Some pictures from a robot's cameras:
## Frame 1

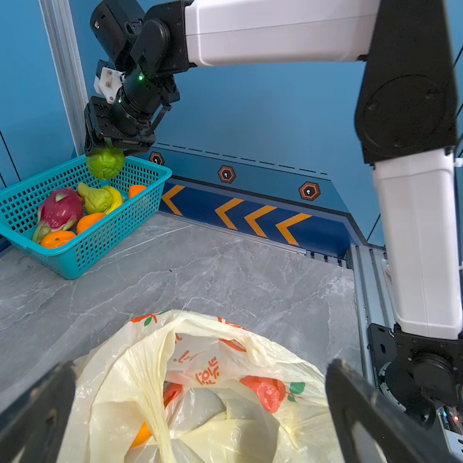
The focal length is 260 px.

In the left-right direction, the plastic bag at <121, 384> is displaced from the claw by 6.6 cm to the left.
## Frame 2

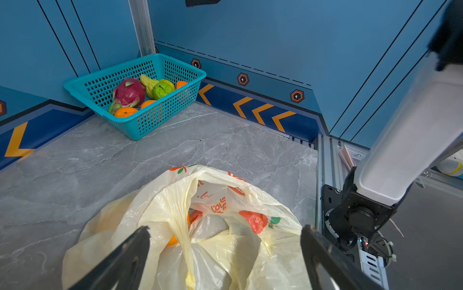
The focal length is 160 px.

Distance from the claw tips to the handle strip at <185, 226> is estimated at 13.7 cm.
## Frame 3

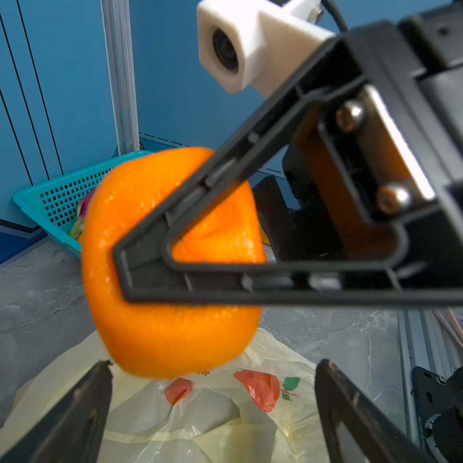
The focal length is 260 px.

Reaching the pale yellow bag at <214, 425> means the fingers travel 0.2 cm to the right, 27.6 cm down and 13.1 cm forward.
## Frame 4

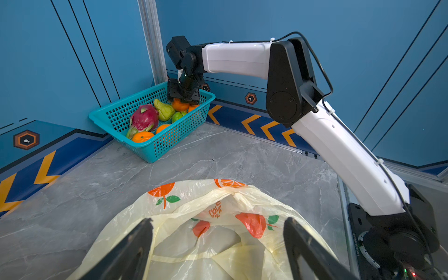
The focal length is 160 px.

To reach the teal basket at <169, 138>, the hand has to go left.
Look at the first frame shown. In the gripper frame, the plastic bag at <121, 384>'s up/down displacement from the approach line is 12.2 cm down.
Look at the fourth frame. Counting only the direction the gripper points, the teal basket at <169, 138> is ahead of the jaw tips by 37.1 cm.
